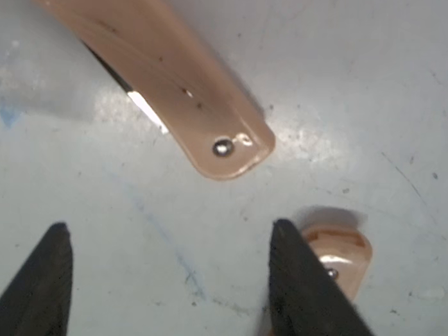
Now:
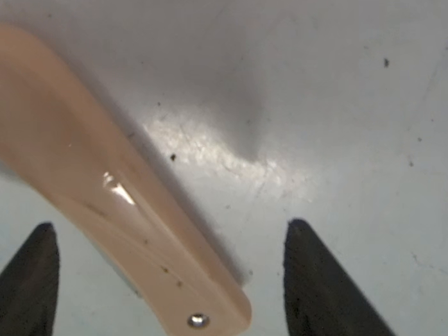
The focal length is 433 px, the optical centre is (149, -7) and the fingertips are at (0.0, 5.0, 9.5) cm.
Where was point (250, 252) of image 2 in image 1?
[267, 86]
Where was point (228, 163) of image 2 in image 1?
out of view
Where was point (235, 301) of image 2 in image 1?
[257, 127]
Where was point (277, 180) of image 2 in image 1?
[285, 0]
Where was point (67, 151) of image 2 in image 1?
out of view
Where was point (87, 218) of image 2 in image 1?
[100, 36]
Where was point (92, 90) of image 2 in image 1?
out of view
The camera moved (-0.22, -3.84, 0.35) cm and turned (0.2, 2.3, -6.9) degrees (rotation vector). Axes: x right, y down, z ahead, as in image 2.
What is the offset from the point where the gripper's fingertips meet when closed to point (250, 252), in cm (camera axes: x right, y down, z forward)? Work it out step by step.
Same point in image 1: (267, 86)
Lens distortion: small
With the camera's turn undone = (267, 86) rotated by (-0.2, -2.3, 6.9) degrees = (237, 99)
Shift in y = 99 - 252 = -153 px
Pixels from centre = 99 - (-7) = 106 px
Depth = (focal length * move down - pixels from centre * move ahead) / shift = (433 * (-3.84) - 106 * 0.35) / (-153) = (-1662.72 - 37.1) / (-153) = -1699.82 / (-153) = 11.1 cm
Right of the camera ~ 2.6 cm
Down from the camera ~ 6.2 cm
From the fingertips = (right, down, depth) - fingertips = (2.6, 6.2, 11.1) - (0.0, 5.0, 9.5) = (2.6, 1.2, 1.6) cm
If I closed now, would that point be between the fingertips? maybe
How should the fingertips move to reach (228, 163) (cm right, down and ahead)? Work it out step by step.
Same point in image 1: out of view, so can't triangulate
Estimated depth ~ 10.7 cm
Right of the camera ~ 1.9 cm
Down from the camera ~ 3.9 cm
From the fingertips = (right, down, depth) - fingertips = (1.9, 3.9, 10.7) - (0.0, 5.0, 9.5) = (1.9, -1.1, 1.2) cm
If I closed now, would that point be between the fingertips? no
